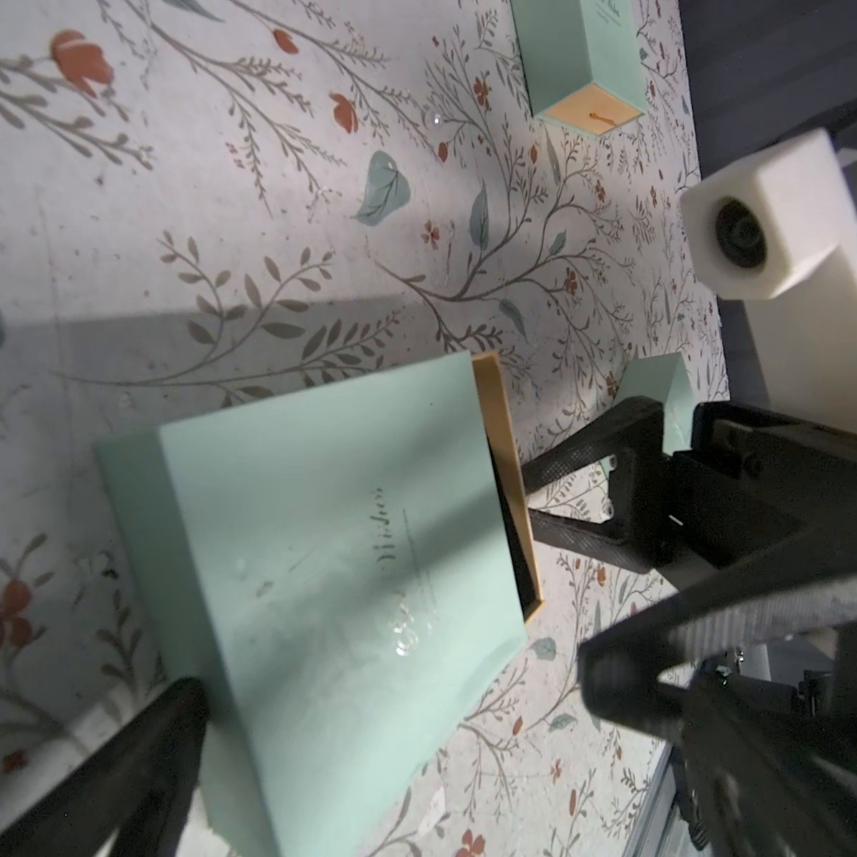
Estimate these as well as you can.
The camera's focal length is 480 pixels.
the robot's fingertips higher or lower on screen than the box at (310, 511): Lower.
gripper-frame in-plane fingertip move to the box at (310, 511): 2.7 centimetres to the left / 2.9 centimetres up.
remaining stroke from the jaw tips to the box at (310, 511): 1.8 centimetres.
